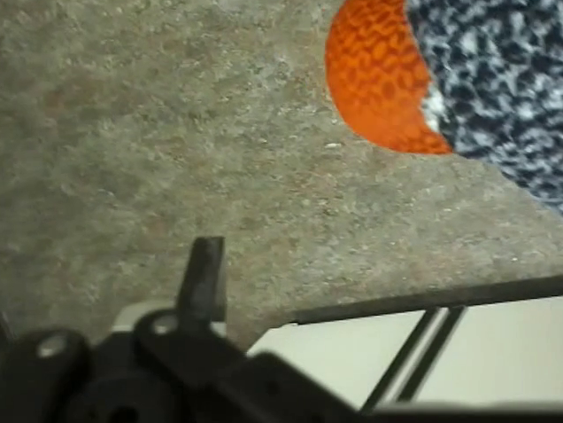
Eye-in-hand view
<question>does point <382, 179> sit closer to the lens than point <14, 170> does</question>
<answer>Yes.</answer>
<question>At what distance from the camera does point <153, 365> appear?</question>
<answer>0.11 meters.</answer>
<question>What distance separates point <124, 36> from the camera?</question>
<answer>1.87 meters.</answer>
<question>Quick one: point <4, 308> nearer the lens than point <244, 255>?</question>
<answer>No.</answer>
